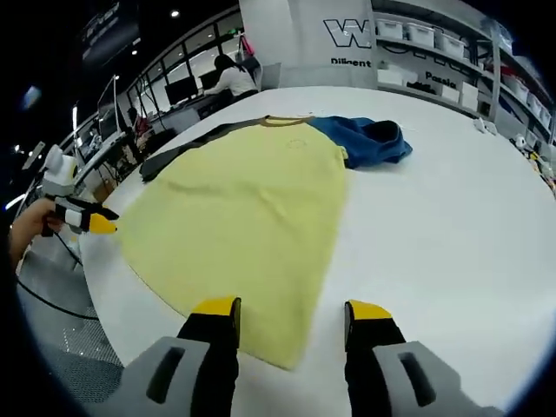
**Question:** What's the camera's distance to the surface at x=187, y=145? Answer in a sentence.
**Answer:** Seen from the camera, the surface at x=187, y=145 lies at a depth of 36.9 centimeters.

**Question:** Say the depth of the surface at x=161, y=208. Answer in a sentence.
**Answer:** From the viewpoint of this photo, the surface at x=161, y=208 is 22.9 centimeters away.

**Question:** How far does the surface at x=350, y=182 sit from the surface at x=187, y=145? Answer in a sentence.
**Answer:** The Euclidean distance from the surface at x=187, y=145 to the surface at x=350, y=182 measures 38.1 centimeters.

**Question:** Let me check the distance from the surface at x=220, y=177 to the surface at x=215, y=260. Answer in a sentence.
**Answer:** Between the surface at x=220, y=177 and the surface at x=215, y=260, the distance is 14.0 centimeters.

